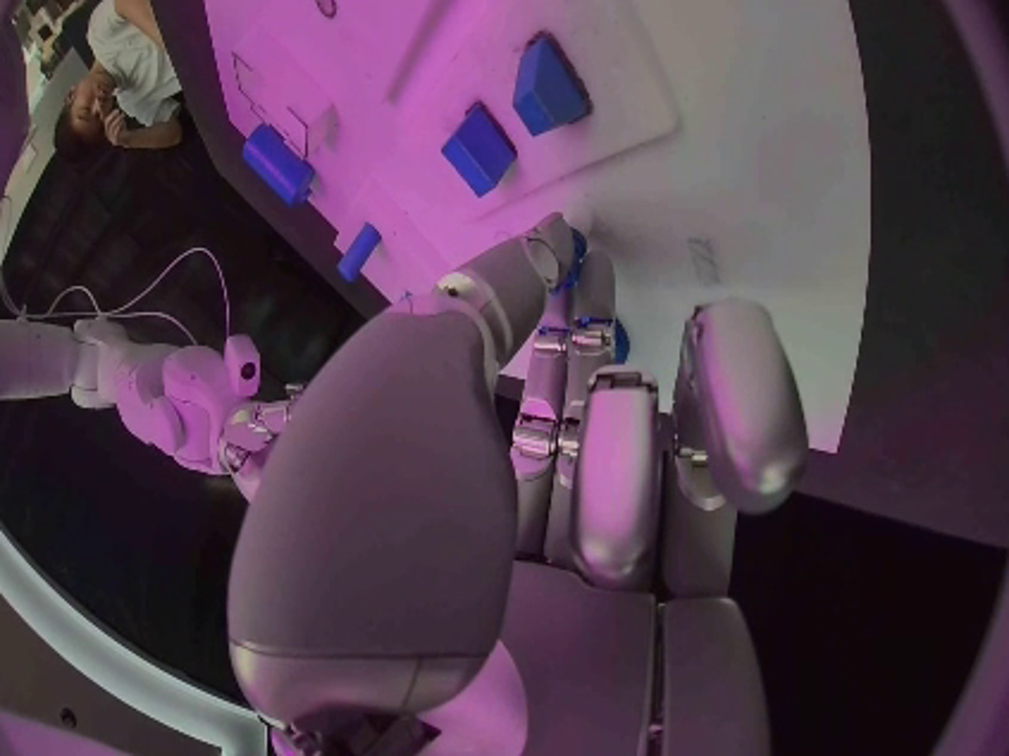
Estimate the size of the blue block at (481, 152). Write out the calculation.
Real size: about 2.1 cm
Edges: (460, 126), (502, 178)
Size in pixels = sqrt((502 - 460)^2 + (178 - 126)^2) = 67 px
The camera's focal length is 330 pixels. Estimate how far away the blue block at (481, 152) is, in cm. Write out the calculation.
Distance from the camera = focal length * real size / size in pixels = 330 * 2.1 / 67 = 10.3 cm
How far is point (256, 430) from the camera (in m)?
0.266
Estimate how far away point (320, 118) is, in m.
0.155
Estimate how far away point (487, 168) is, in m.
0.108
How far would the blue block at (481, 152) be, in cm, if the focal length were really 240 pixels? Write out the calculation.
Distance from the camera = focal length * real size / size in pixels = 240 * 2.1 / 67 = 7.5 cm
